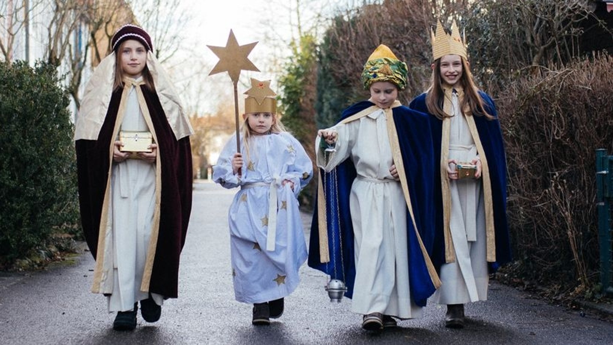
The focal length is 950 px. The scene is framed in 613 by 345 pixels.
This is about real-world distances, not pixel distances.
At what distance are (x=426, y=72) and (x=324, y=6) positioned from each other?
35.9 feet

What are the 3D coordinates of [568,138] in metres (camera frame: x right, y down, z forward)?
(2.17, -0.28, 7.84)

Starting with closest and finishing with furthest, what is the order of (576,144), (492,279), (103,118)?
1. (103,118)
2. (576,144)
3. (492,279)

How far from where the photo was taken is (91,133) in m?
6.59

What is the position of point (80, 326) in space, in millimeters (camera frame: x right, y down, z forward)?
(-1582, 1077, 6633)

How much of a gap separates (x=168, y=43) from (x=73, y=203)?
1069 centimetres

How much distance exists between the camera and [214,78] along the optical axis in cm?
5541

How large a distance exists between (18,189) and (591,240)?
18.3 ft

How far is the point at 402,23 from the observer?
48.5ft

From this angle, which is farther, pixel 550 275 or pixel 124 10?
pixel 124 10

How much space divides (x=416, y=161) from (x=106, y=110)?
220 centimetres

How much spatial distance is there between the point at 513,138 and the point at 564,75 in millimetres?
842

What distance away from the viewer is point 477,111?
684cm

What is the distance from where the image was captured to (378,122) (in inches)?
263

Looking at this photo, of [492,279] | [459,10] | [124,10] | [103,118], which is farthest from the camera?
[124,10]

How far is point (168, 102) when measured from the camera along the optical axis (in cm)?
674

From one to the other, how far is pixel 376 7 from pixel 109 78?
1017 cm

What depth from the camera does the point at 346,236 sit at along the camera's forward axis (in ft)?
22.0

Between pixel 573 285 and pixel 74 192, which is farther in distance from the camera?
pixel 74 192

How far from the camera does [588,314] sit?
23.9ft

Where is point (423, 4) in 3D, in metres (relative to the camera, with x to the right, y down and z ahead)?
(1.71, -2.44, 13.78)

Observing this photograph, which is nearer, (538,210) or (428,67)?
(538,210)

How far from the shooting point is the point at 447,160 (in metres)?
6.79
